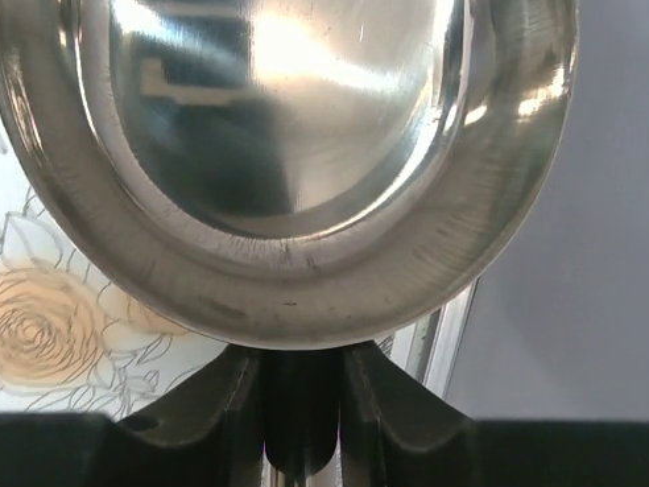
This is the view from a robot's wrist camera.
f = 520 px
### Is the spot at pixel x=389, y=387 nearer the camera than the spot at pixel x=501, y=275 is?
yes

### If you measured straight from the spot at pixel x=110, y=95 to the spot at pixel x=501, y=275 with a ruler, what would you get? Roughly is fine.
14 centimeters

### Given the spot at pixel x=511, y=317 and the spot at pixel x=278, y=126, return the one farther from the camera.
the spot at pixel x=511, y=317

### What's the depth to the spot at pixel x=156, y=36? Roughly is fine.
12 centimeters

### Looking at this photo, what's the depth of the spot at pixel x=110, y=95? Roughly is fine.
11 centimeters

